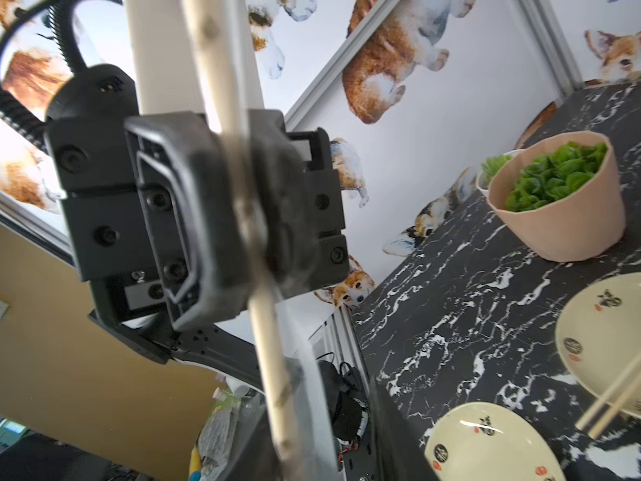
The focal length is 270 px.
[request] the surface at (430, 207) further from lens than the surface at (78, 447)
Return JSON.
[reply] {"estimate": false}
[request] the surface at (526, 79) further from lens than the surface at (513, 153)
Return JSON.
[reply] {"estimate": true}
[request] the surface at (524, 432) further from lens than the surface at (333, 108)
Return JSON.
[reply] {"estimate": false}
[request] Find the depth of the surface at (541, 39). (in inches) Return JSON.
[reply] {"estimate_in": 21.7}
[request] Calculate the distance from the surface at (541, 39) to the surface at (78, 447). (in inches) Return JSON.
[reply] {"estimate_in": 68.9}
